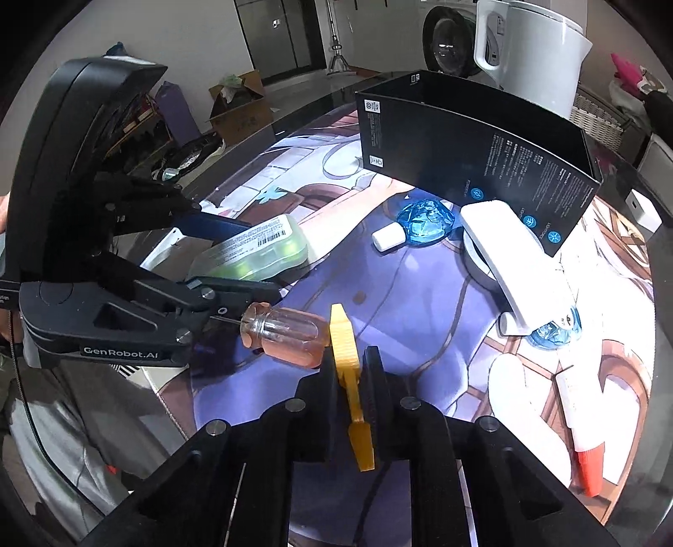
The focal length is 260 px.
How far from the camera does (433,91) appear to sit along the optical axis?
0.637 feet

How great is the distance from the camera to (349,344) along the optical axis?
0.355 feet

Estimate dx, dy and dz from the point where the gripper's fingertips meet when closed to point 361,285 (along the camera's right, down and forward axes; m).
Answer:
(0.007, -0.040, 0.022)

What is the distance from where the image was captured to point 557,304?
4.07 inches

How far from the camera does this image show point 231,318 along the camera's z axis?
126 millimetres

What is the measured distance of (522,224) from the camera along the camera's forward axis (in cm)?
13.1

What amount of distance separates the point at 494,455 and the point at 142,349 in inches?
4.86

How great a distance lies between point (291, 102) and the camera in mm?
1483

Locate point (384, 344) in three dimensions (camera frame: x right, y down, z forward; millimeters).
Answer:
(19, 28, 132)

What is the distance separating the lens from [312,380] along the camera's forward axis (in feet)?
0.31

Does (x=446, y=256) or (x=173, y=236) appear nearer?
(x=446, y=256)

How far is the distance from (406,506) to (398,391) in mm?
68

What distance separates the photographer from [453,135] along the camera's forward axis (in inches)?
5.14

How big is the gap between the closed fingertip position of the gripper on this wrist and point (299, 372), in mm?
28

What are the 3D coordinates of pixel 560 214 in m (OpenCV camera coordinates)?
(0.134, -0.049, 0.116)

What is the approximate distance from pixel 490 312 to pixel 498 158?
94mm

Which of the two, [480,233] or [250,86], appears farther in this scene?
[250,86]

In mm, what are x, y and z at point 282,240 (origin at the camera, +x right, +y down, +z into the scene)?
(-36, -28, 135)

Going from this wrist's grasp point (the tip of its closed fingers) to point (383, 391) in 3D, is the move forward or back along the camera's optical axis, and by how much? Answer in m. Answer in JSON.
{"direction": "back", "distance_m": 0.044}

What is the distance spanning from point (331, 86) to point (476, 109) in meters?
2.05

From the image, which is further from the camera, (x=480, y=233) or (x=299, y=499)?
(x=480, y=233)

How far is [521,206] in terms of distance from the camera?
0.14m

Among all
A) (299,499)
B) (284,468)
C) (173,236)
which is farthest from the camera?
(173,236)

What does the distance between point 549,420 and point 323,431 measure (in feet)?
0.41

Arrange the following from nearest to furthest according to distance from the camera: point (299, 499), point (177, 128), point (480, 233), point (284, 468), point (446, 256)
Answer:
1. point (284, 468)
2. point (299, 499)
3. point (480, 233)
4. point (446, 256)
5. point (177, 128)

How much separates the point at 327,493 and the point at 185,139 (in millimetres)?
1646

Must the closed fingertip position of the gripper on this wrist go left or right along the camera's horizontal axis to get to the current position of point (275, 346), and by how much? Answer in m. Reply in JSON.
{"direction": "left", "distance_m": 0.036}
